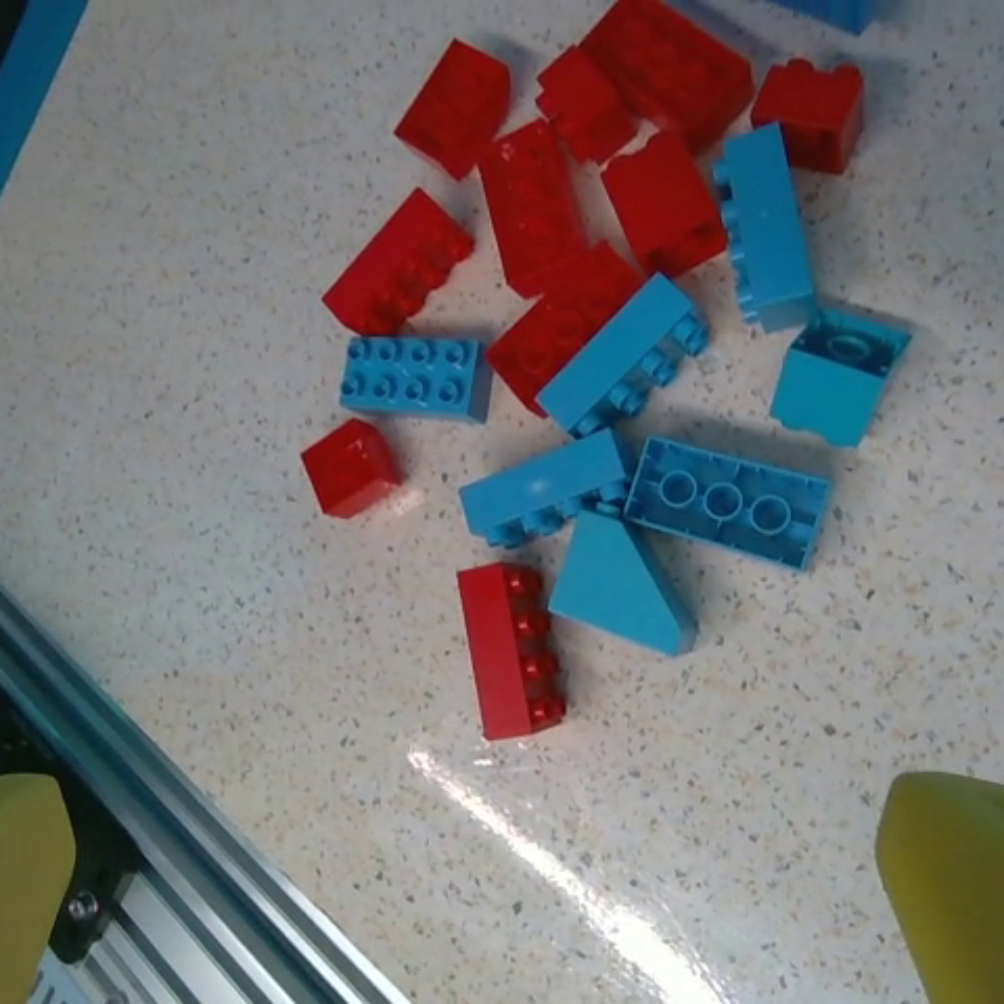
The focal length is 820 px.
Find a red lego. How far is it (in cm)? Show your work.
Pixel: (513, 664)
Opposite edges: (496, 563), (528, 736)
Apparent span = √((528 − 496)² + (736 − 563)²) = 176 px
True span ≈ 6.3 cm
Distance from the camera = focal length × true span ÷ apparent span = 820 × 6.3 ÷ 176 = 29.4 cm
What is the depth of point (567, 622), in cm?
32.3
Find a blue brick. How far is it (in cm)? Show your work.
Pixel: (760, 511)
Opposite edges: (636, 475), (821, 527)
Apparent span = √((821 − 636)² + (527 − 475)²) = 192 px
True span ≈ 6.5 cm
Distance from the camera = focal length × true span ÷ apparent span = 820 × 6.5 ÷ 192 = 27.8 cm
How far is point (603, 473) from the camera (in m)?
0.291
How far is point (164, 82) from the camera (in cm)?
46.3
